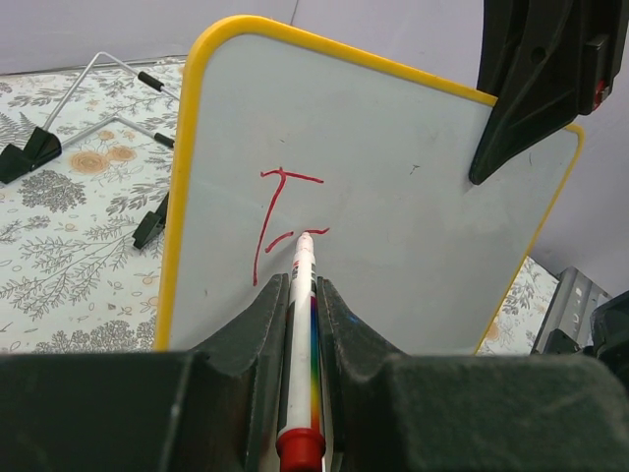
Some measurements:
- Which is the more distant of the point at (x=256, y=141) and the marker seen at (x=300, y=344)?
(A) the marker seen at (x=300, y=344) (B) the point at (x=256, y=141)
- (B)
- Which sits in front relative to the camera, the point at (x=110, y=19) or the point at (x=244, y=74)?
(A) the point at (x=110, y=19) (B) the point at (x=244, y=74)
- (B)
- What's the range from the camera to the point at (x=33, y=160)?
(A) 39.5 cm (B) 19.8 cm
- (A)
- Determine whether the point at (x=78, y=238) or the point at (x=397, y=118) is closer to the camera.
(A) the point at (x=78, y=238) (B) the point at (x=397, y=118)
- (B)
